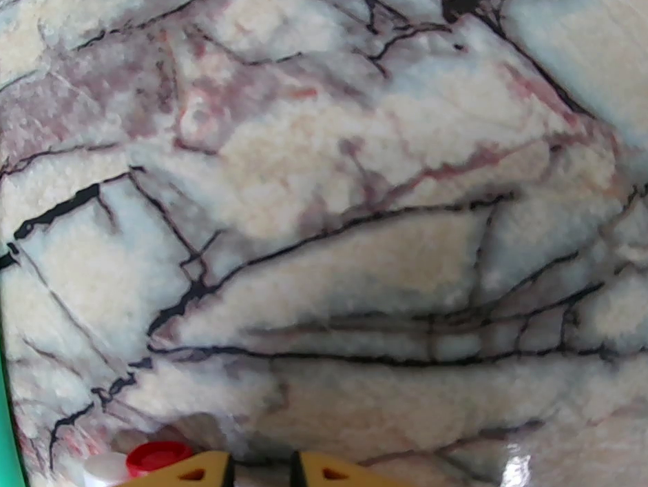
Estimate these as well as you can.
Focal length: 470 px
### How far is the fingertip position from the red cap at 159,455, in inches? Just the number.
1.2

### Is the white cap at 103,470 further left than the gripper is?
Yes

